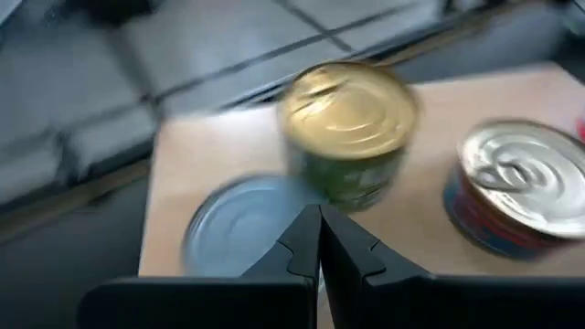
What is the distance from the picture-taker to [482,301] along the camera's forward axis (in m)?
0.035

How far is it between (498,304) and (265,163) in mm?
211

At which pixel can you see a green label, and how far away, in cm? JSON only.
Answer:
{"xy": [356, 181], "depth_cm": 17.8}

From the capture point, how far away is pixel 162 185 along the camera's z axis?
22.6cm

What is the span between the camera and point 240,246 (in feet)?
0.571

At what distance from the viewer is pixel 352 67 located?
0.677ft

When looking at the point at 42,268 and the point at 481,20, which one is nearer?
the point at 42,268

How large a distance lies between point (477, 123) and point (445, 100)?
0.037 meters

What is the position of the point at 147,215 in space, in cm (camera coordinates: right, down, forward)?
(-10.6, 3.4, 21.2)

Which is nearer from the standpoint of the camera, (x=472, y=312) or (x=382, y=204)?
(x=472, y=312)

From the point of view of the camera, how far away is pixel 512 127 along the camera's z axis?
7.79 inches

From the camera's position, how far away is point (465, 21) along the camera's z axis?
443mm

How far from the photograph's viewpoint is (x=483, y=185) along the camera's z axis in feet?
0.584

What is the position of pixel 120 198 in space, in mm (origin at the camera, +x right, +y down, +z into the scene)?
(-160, 29, 270)

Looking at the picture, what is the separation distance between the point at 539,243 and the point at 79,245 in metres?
0.335

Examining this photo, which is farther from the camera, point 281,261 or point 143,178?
point 143,178

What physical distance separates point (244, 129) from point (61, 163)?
7.72 inches

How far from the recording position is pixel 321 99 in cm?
19.1
